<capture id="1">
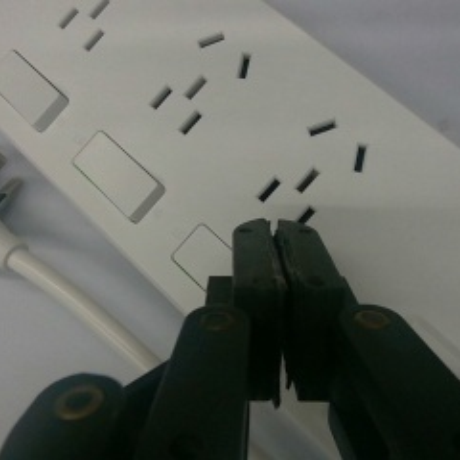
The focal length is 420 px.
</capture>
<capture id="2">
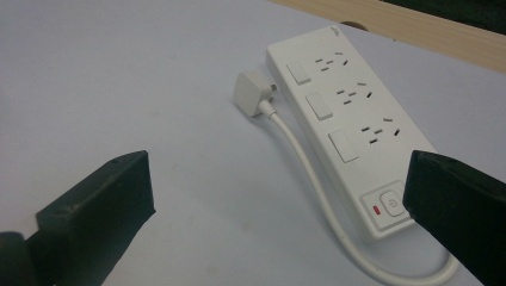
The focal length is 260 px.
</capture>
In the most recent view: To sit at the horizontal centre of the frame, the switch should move left.
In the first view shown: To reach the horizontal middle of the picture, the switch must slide right.
